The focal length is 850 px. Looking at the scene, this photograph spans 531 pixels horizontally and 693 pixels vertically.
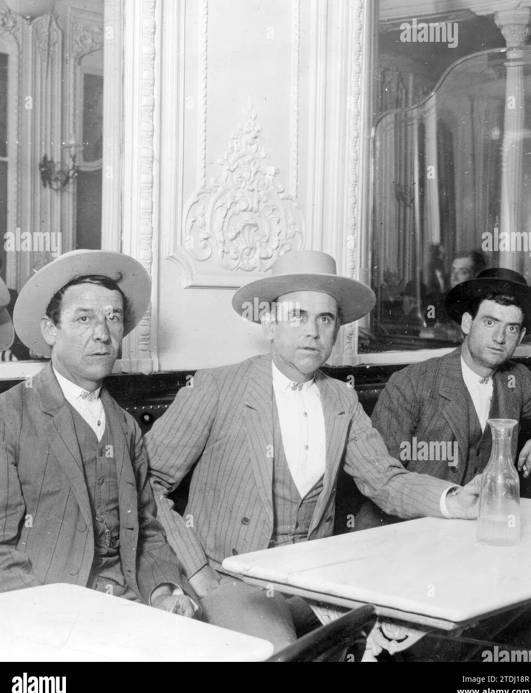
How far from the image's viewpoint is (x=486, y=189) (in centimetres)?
511

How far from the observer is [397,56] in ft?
14.3

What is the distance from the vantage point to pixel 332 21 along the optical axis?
385 centimetres

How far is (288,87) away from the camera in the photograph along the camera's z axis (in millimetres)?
3658

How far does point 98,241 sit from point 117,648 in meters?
1.97

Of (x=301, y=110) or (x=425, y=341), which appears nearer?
(x=301, y=110)

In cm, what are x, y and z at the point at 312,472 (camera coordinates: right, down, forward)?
(16, 41, 279)

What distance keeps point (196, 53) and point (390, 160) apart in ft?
4.78

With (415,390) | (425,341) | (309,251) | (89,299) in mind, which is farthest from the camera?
(425,341)

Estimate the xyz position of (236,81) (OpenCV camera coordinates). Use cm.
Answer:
(-12, -109, 347)

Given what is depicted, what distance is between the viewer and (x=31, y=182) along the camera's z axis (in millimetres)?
2954

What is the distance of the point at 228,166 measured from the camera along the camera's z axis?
3466 mm

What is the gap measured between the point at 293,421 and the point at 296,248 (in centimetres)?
112

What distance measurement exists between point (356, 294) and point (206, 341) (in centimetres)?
75

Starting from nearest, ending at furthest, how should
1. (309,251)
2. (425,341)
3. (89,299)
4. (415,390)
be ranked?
(89,299), (309,251), (415,390), (425,341)

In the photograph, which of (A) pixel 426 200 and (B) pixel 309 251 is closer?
(B) pixel 309 251

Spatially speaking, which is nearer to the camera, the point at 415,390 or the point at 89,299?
the point at 89,299

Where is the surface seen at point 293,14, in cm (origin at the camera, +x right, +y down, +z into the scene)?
(12, -144, 366)

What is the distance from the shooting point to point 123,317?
2.52 m

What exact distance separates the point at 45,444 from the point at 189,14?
1.92m

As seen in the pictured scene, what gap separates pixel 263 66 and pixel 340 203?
0.71m

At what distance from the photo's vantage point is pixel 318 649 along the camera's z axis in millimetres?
1253

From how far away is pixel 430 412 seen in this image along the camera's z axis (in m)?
3.48
